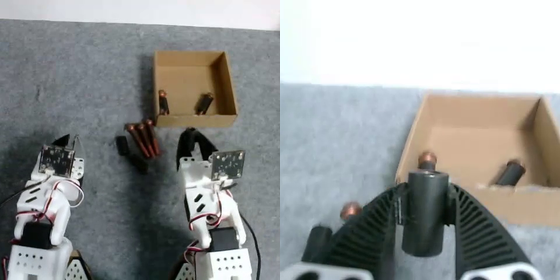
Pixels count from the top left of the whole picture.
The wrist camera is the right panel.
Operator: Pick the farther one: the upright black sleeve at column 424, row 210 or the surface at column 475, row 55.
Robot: The surface at column 475, row 55, by depth.
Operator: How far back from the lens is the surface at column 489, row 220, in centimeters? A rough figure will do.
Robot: Close to 10 centimeters.
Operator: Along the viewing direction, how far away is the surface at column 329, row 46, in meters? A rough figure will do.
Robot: Around 0.47 meters.
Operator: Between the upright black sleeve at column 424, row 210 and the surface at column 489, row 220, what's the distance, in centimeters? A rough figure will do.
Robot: Roughly 3 centimeters in a straight line.
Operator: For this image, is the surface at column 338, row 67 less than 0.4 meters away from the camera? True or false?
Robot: false
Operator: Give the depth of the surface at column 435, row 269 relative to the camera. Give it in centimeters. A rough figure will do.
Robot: Somewhere near 21 centimeters.
